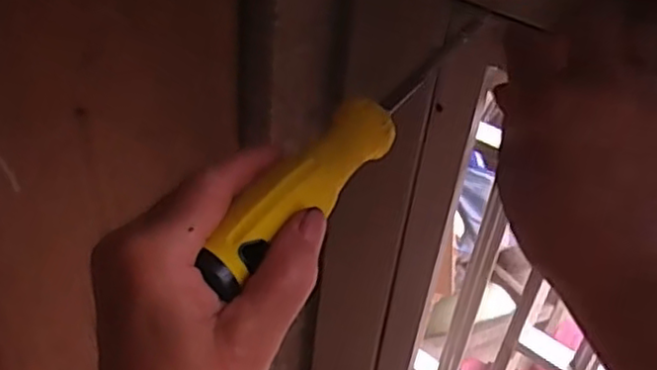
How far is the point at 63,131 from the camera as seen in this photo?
1.135 ft

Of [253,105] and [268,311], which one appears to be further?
[253,105]

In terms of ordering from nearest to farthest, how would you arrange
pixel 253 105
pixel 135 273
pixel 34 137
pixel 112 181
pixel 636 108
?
1. pixel 135 273
2. pixel 636 108
3. pixel 34 137
4. pixel 112 181
5. pixel 253 105

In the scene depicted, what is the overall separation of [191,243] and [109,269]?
0.101ft

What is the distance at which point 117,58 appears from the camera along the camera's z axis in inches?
13.49

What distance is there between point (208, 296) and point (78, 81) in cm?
15.8

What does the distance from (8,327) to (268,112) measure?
0.203m

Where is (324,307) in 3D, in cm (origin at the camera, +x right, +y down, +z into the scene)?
(-0.4, 10.8, 60.1)

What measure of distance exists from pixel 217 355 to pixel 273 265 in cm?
3.7

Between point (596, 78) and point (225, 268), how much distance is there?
159 mm

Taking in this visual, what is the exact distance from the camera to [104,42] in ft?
1.093

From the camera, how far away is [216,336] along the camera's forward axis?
9.07 inches

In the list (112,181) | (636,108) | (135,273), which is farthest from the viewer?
(112,181)

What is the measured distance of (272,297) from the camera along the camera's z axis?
0.236 metres

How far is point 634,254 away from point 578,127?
2.10 inches

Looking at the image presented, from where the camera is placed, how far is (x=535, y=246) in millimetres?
290

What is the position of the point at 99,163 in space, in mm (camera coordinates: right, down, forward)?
(-127, -12, 372)

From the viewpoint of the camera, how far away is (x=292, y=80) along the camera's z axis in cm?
43.0

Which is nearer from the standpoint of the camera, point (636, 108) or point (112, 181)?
point (636, 108)

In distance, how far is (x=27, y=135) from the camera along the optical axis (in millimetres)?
332

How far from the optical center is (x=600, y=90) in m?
0.268

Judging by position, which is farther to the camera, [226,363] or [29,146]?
[29,146]

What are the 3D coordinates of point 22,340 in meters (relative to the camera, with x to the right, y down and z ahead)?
(-0.185, 0.094, 0.399)
